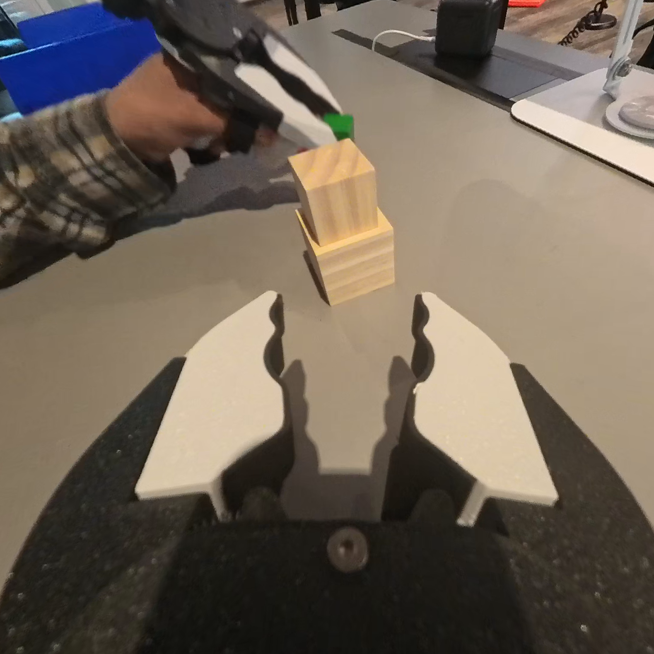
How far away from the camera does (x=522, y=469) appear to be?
63 mm

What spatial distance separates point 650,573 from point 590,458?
0.064 feet

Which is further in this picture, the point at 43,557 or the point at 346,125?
the point at 346,125

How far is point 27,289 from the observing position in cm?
31.3

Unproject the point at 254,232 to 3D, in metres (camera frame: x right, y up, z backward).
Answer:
(-0.063, 0.086, -0.304)

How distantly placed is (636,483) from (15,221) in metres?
0.446

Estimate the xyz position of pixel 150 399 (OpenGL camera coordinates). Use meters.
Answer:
(-0.040, -0.017, -0.081)

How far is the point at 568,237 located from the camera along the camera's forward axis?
9.26 inches

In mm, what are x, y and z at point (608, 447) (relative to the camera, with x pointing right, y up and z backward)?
(141, -60, -157)

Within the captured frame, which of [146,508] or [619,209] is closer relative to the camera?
[146,508]

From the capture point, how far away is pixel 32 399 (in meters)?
0.242

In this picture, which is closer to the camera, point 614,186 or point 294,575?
point 294,575

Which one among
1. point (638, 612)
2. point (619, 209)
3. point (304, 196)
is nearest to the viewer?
point (638, 612)

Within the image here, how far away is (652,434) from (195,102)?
13.81 inches

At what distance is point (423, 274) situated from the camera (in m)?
0.241

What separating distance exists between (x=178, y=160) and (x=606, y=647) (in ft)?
1.600

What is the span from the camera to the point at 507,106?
35.8cm

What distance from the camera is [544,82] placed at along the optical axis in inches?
14.57

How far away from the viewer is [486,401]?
0.253ft

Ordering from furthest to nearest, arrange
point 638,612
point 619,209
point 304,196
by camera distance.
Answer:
point 619,209 → point 304,196 → point 638,612

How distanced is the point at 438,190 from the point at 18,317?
37.2 centimetres

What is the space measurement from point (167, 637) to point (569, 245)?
29.1cm

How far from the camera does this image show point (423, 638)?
0.136ft
